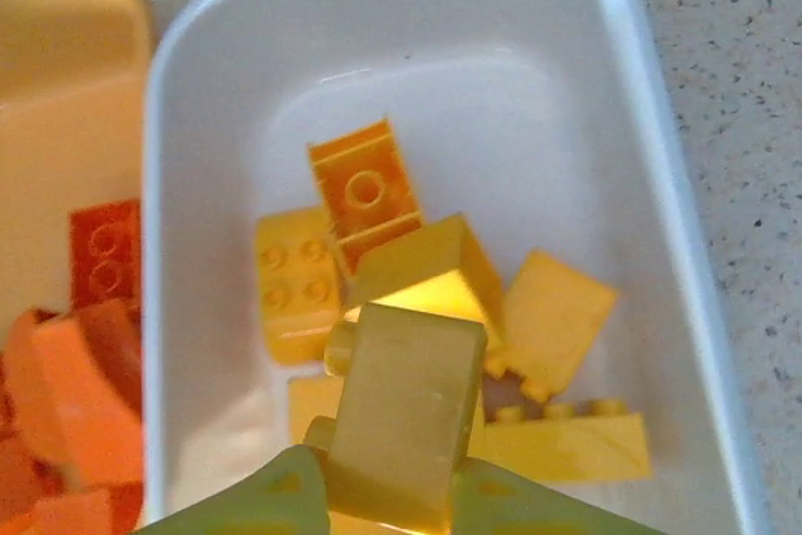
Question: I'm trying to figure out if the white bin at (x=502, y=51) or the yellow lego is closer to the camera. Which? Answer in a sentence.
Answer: That's the yellow lego.

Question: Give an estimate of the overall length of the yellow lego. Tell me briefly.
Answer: around 0.031m

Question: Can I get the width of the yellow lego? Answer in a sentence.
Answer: That'd be about 0.020m.

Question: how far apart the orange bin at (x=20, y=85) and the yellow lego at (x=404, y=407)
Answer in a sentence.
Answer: I get 0.285m.

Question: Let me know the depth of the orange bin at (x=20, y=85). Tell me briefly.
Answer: 0.281m.

